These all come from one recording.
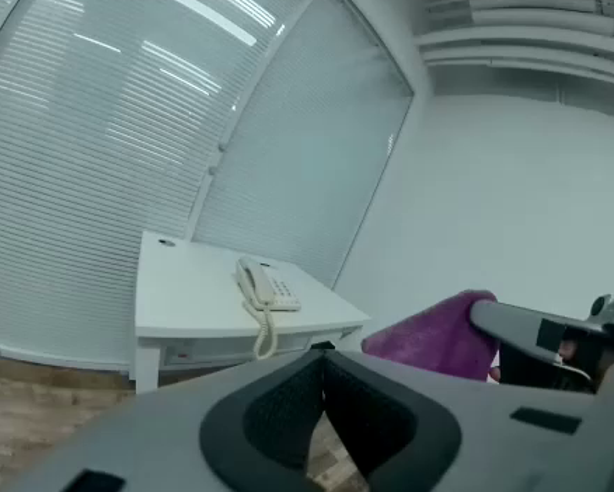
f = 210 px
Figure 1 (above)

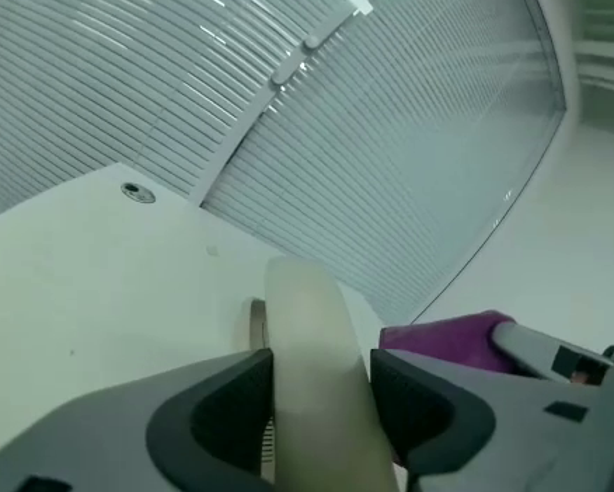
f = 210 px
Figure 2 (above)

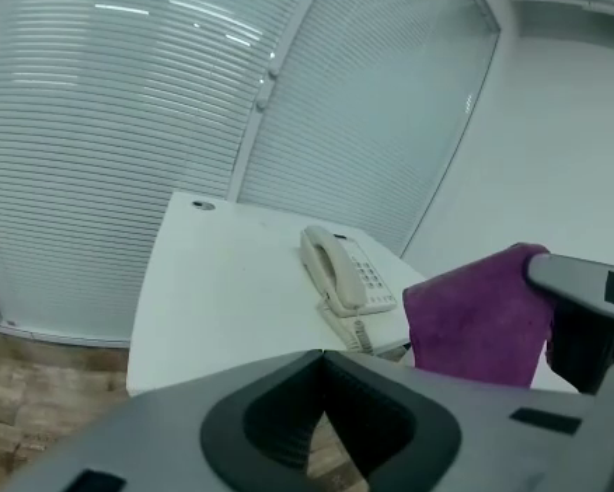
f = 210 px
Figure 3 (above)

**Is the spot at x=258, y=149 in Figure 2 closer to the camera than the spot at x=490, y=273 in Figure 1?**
Yes.

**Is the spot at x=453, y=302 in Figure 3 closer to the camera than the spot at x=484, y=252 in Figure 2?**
Yes.

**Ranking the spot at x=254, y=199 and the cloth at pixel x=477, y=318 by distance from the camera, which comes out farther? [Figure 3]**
The spot at x=254, y=199.

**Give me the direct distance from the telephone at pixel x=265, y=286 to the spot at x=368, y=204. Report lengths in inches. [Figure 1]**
44.9 inches.

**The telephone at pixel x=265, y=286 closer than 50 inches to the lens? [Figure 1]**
Yes.

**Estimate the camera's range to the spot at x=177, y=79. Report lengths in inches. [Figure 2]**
13.5 inches.

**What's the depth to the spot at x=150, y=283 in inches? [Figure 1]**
18.1 inches.

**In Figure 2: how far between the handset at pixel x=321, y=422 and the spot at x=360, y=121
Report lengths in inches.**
23.0 inches.

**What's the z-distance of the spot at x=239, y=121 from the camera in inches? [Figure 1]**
32.4 inches.

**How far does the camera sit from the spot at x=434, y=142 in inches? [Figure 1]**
50.9 inches.

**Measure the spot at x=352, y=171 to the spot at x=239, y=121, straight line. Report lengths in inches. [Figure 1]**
29.7 inches.

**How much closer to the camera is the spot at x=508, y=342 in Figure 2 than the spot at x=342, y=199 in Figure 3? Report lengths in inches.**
31.6 inches.

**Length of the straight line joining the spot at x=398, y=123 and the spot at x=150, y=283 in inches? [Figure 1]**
68.1 inches.

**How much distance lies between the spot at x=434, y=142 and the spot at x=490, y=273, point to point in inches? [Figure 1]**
39.6 inches.

